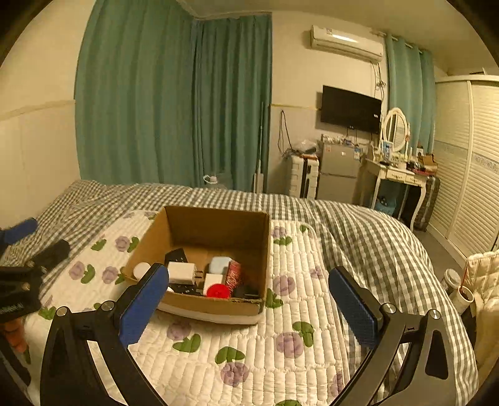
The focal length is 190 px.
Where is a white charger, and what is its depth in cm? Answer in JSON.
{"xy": [181, 272], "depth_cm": 32.5}
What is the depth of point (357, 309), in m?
0.070
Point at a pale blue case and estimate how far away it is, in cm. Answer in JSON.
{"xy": [219, 264], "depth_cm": 36.9}
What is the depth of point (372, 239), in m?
0.343
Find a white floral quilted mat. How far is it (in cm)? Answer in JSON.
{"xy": [299, 312], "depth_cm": 28.6}
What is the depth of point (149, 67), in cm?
109.6
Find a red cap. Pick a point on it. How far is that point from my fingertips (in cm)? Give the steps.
Where the fingertips would meet: pixel (250, 262), depth: about 12.9 cm
Red cap: pixel (218, 290), depth: about 26.5 cm
Forward = object depth - fingertip depth = 26.5 - 12.9 = 13.6 cm
Right of the fingertips: about -4.6 cm
Down from the fingertips: about 8.4 cm
Straight-line distance = sqrt(forward^2 + right^2 + down^2) = sqrt(13.6^2 + (-4.6)^2 + 8.4^2) = 16.6 cm
